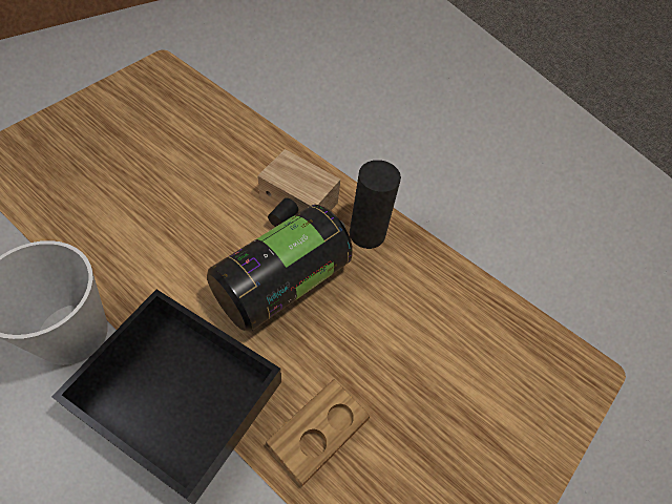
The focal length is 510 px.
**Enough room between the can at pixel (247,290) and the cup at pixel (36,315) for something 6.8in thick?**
no

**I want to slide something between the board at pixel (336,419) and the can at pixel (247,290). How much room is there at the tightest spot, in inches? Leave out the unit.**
3.0

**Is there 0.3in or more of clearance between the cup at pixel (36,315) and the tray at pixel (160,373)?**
yes

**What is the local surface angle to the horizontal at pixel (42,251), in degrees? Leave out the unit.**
81

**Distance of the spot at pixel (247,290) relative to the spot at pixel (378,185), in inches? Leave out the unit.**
5.8

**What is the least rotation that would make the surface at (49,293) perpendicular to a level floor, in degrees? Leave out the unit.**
9

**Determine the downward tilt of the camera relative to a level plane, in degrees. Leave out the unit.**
56

